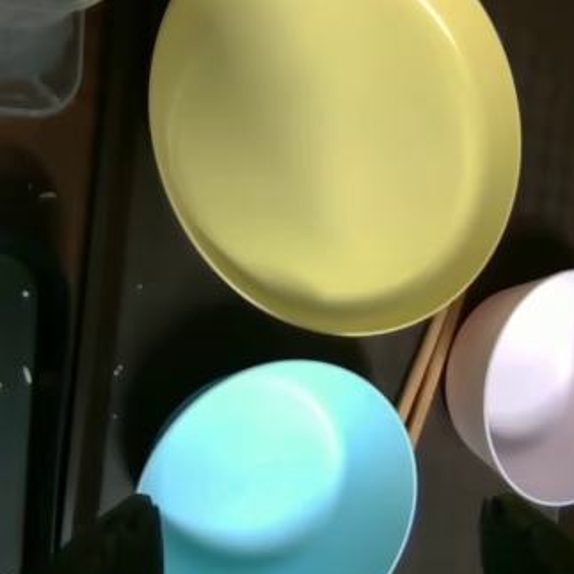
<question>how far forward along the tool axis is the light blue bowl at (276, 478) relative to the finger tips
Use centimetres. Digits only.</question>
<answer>13.7</answer>
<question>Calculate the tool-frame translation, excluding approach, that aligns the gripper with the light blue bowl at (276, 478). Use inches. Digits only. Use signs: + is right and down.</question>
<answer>[-0.7, 4.4]</answer>
